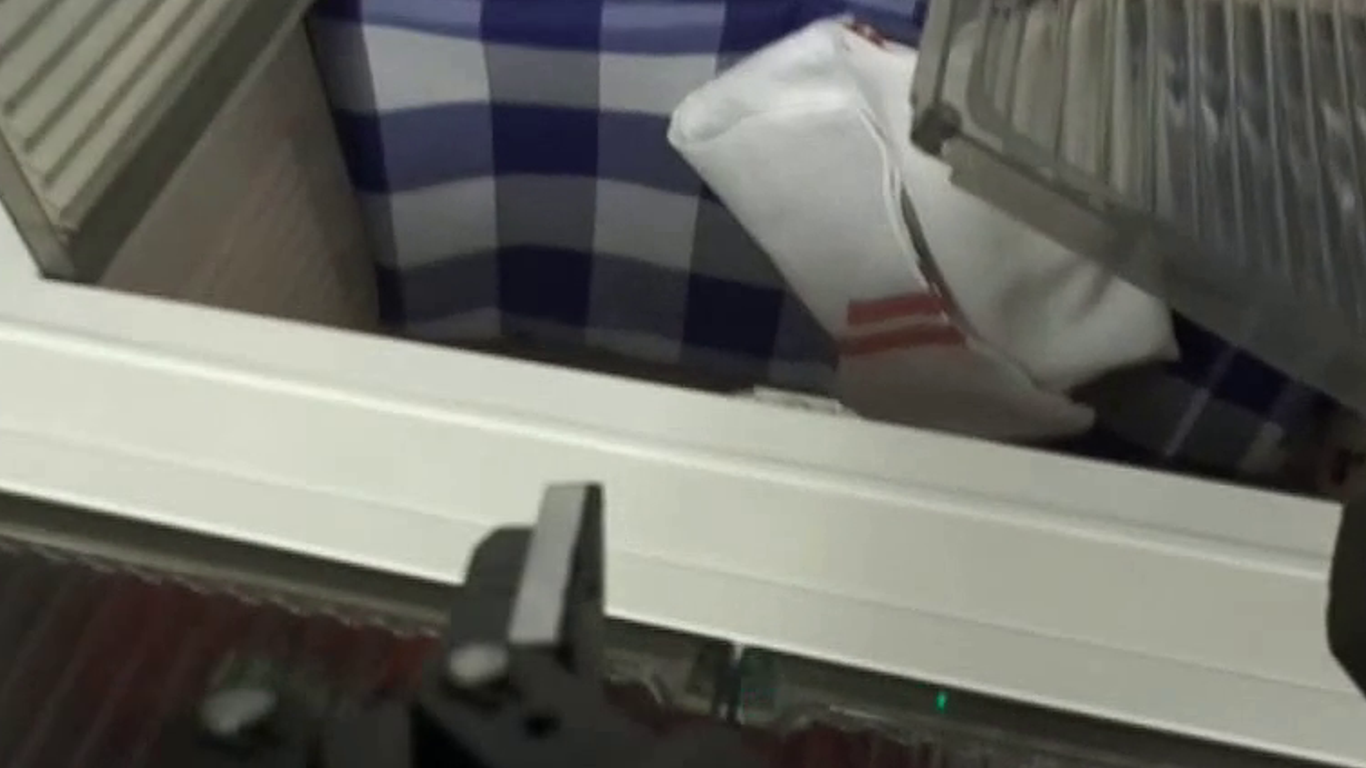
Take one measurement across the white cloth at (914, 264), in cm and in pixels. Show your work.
True size ≈ 18.1 cm
Opposite edges: (725, 74), (1079, 430)
Apparent size = √((1079 − 725)² + (430 − 74)²) = 502 px
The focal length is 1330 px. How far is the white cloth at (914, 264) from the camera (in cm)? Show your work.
Depth = focal length × true size / apparent size = 1330 × 18.1 / 502 = 48.0 cm
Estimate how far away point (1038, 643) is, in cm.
26.1
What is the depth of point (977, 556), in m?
0.27
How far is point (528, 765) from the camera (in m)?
0.10
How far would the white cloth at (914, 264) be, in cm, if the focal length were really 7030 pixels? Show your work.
Depth = focal length × true size / apparent size = 7030 × 18.1 / 502 = 253.5 cm
